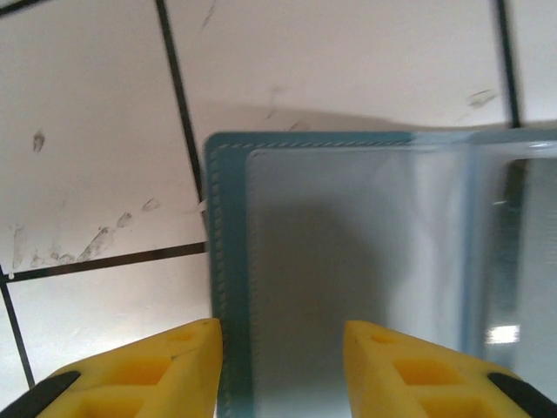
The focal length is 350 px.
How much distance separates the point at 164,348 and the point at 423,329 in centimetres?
8.0

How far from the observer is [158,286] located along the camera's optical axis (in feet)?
0.428

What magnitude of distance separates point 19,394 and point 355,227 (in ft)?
0.552

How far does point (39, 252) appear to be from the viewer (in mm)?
141

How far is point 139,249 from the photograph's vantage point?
130 mm

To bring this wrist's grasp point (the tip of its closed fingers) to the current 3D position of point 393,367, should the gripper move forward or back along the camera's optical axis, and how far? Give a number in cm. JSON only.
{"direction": "back", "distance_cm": 2.8}

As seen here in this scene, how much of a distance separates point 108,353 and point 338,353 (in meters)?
0.068

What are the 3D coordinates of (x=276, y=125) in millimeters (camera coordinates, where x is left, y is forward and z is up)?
(0, 113, 28)

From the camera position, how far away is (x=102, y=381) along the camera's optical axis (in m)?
0.062

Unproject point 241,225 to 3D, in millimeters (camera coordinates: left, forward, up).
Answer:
(10, 97, -4)

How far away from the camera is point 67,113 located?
12.9 centimetres

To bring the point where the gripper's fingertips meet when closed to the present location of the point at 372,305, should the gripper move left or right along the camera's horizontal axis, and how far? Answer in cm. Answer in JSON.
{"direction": "right", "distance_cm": 2.8}

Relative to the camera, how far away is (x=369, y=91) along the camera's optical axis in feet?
0.344

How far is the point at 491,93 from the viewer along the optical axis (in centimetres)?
9.8

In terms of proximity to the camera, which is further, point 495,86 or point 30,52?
point 30,52

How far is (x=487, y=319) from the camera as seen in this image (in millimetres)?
106

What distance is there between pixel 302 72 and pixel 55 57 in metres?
0.093

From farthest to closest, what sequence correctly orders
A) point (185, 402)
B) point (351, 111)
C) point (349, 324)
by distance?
point (351, 111), point (349, 324), point (185, 402)

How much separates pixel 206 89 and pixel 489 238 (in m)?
0.102

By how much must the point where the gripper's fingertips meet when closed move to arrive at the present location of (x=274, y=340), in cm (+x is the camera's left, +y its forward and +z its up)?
(0.2, 0.9, -0.4)

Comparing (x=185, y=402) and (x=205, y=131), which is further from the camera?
(x=205, y=131)

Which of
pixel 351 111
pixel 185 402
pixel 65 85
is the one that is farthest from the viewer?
pixel 65 85

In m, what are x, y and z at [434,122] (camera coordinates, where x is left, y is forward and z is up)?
(-0.047, 0.102, 0.026)

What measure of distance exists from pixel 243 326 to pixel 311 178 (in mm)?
47

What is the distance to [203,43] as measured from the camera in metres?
0.114

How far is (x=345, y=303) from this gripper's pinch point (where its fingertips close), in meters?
0.024

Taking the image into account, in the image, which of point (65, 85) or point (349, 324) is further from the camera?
point (65, 85)
